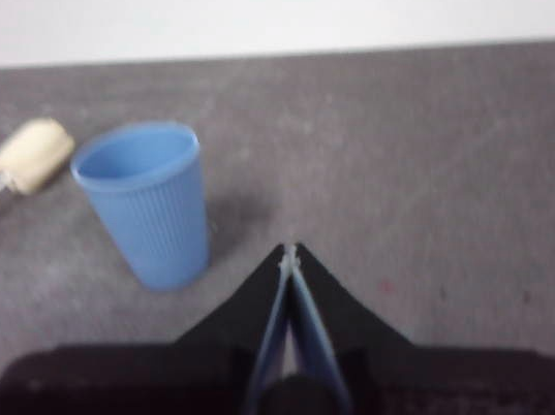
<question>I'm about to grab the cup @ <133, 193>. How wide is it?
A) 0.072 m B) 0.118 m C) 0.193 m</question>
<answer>A)</answer>
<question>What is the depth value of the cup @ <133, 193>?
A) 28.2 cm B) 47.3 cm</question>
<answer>A)</answer>
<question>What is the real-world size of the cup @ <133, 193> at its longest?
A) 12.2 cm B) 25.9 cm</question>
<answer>A)</answer>
